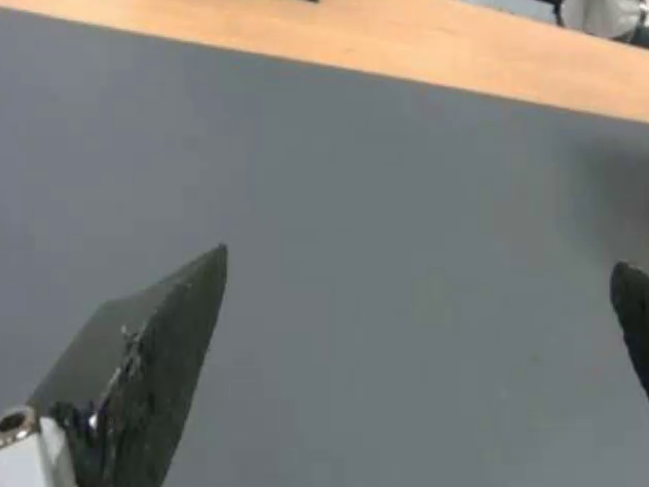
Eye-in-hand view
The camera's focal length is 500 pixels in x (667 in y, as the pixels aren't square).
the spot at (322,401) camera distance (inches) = 10
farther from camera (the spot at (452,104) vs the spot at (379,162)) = spot at (452,104)
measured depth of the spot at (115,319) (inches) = 4
